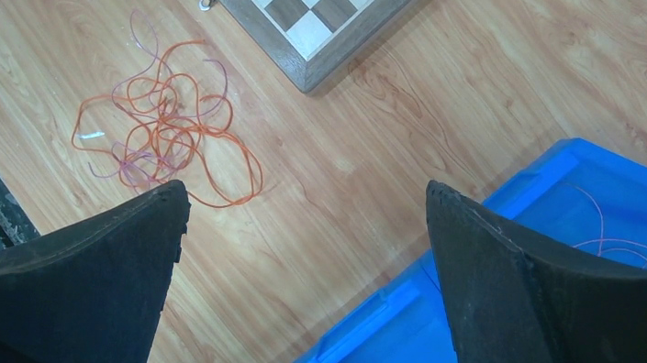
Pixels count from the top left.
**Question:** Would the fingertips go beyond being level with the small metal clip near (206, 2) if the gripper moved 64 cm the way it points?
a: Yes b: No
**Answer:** a: Yes

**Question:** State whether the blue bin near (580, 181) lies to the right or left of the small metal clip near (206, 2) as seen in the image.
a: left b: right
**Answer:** b: right

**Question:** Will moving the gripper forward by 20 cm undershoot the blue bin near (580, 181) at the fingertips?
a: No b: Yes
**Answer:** a: No

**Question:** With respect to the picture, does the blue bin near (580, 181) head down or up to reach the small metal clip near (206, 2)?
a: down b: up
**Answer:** b: up

